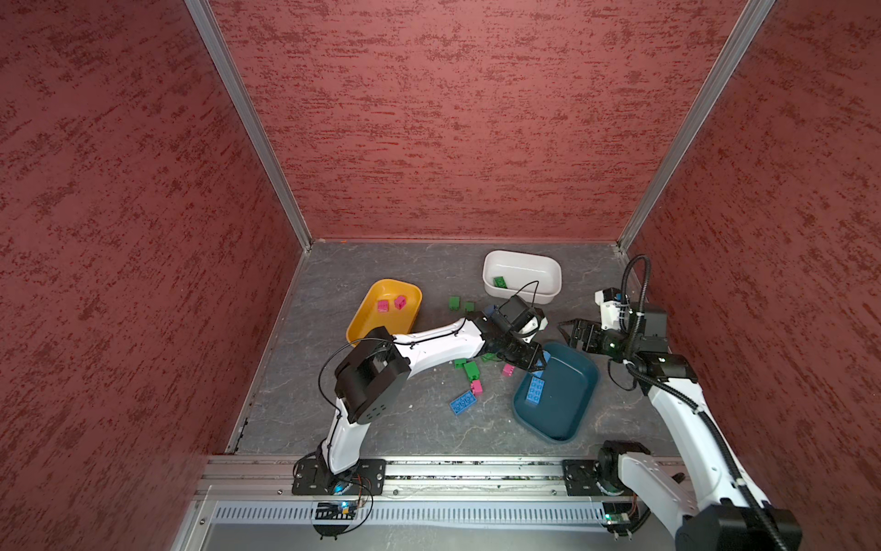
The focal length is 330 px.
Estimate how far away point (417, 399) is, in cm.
87.3
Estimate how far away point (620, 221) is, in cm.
122.2
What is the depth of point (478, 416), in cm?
84.6
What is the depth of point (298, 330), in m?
0.999
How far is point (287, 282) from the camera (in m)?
1.153
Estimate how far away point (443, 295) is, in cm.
108.3
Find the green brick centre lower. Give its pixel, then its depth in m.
(472, 373), 0.888 m
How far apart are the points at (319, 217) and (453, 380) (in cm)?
75.0
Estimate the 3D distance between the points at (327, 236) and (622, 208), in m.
1.091
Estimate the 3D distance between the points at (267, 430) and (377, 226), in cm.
71.9
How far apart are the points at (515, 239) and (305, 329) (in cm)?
80.6
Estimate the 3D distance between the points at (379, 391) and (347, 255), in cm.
80.8
